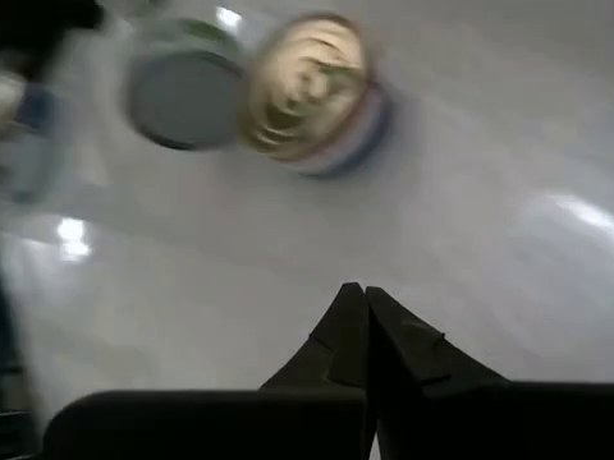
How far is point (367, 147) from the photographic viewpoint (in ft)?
0.782

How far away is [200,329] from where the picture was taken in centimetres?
27.7

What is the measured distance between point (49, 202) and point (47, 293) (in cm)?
11.3

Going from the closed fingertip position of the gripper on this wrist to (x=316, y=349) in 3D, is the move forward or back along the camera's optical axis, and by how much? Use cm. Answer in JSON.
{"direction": "back", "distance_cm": 3.8}

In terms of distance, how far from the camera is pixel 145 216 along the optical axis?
0.352 meters

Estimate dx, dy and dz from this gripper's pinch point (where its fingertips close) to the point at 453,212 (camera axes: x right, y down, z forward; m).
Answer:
(0.057, -0.027, 0.090)

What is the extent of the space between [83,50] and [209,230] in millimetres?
395

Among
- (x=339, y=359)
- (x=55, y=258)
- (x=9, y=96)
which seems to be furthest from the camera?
(x=9, y=96)

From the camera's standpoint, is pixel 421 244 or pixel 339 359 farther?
pixel 421 244

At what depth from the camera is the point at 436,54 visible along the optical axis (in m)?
0.229

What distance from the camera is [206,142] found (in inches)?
11.99

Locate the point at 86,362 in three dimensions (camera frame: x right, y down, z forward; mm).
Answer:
(-181, 109, 344)

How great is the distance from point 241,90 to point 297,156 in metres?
0.072

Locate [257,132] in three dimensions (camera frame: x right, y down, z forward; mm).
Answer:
(-28, -56, 238)

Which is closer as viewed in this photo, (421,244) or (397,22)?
(421,244)

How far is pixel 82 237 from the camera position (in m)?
0.404

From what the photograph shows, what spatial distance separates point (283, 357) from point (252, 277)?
55mm

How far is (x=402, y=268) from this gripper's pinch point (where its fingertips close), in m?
0.103

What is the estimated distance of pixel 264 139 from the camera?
233mm

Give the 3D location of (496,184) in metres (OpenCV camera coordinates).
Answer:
(0.090, -0.021, 0.190)

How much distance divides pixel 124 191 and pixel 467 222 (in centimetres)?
31.0

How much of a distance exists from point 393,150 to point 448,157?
33 millimetres

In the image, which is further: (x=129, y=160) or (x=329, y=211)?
(x=129, y=160)

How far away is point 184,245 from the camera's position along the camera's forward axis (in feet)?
1.021

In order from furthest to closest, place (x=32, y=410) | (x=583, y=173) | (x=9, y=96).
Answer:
(x=9, y=96) → (x=32, y=410) → (x=583, y=173)

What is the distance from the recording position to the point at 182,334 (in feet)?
0.941

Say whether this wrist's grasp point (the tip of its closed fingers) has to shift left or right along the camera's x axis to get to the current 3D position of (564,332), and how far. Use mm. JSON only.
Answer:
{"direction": "right", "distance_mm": 88}
